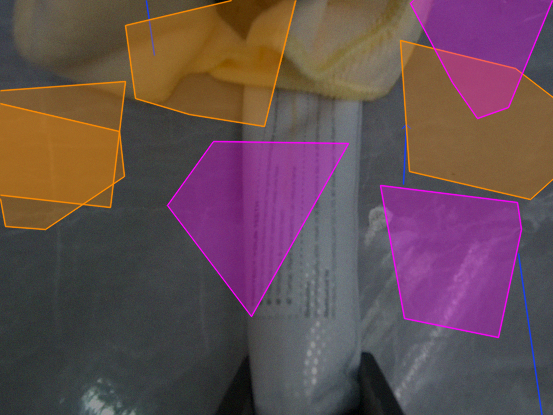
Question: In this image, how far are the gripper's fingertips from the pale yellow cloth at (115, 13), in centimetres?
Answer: 10.7

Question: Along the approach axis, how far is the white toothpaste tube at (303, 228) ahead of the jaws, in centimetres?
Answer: 1.3

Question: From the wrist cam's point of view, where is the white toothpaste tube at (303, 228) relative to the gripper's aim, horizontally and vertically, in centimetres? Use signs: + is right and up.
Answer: (-0.2, 3.7)

